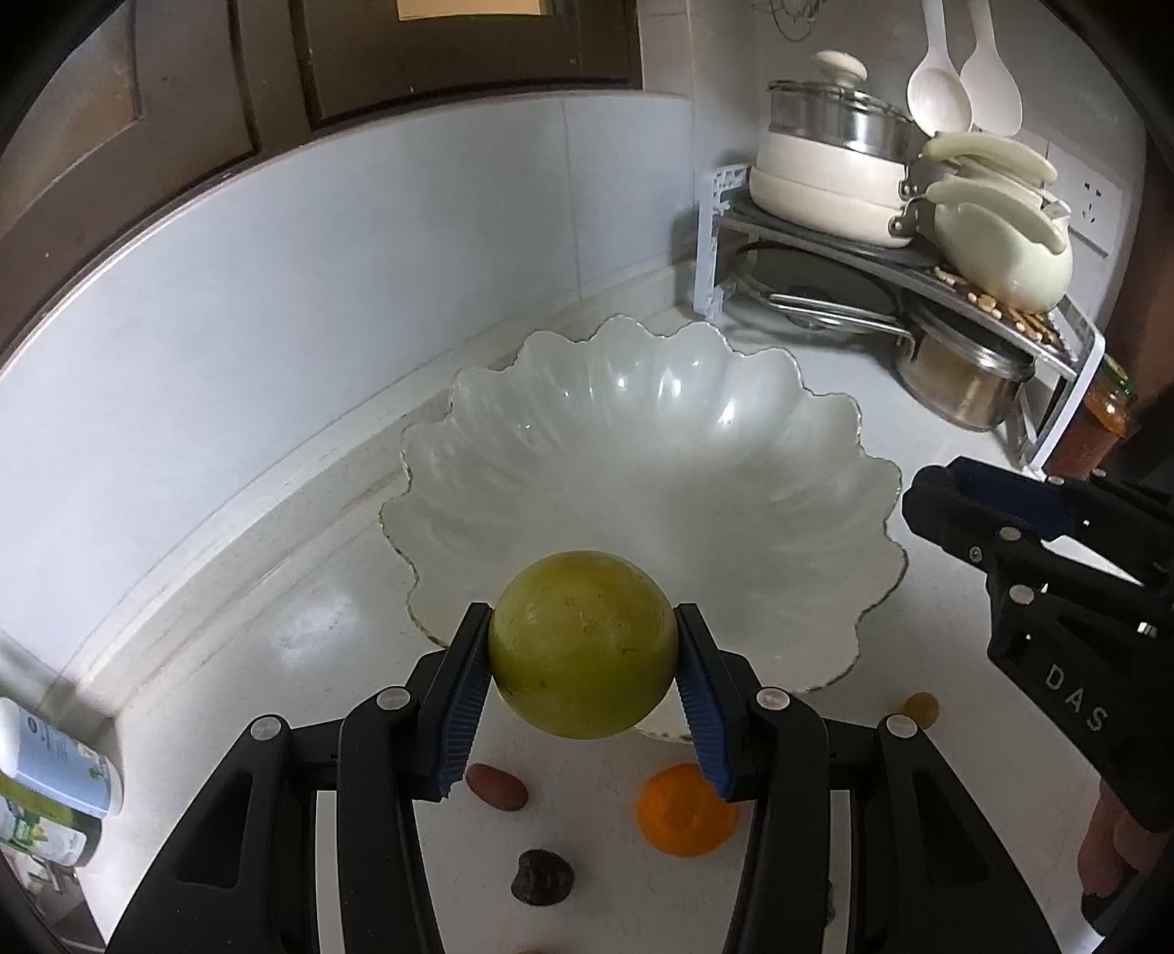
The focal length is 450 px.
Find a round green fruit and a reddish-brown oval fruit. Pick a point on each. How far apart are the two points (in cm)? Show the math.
Round green fruit: pixel (580, 630), depth ≈ 8.8 cm
Reddish-brown oval fruit: pixel (495, 787), depth ≈ 17.6 cm
Difference across the image ≈ 11.5 cm
Depth difference = 17.6 − 8.8 = 8.8 cm
Straight-line distance = √(difference across the image² + depth difference²) = √(11.5² + 8.8²) = 14.5 cm
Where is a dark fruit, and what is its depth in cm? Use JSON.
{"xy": [544, 879], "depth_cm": 14.0}
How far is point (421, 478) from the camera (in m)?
0.247
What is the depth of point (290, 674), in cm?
22.7
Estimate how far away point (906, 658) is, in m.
0.204
